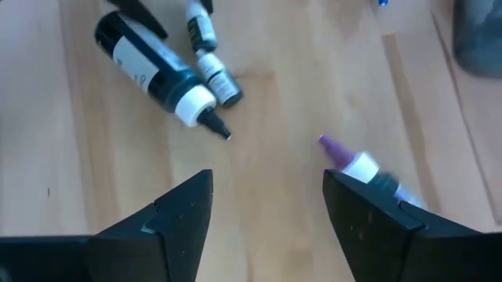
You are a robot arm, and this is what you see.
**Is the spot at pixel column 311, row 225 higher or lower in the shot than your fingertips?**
lower

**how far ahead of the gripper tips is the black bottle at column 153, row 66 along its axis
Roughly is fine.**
0.08 metres

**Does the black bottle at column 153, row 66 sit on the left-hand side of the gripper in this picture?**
yep

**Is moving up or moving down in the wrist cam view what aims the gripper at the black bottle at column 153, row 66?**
up

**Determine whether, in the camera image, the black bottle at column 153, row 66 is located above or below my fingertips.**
above

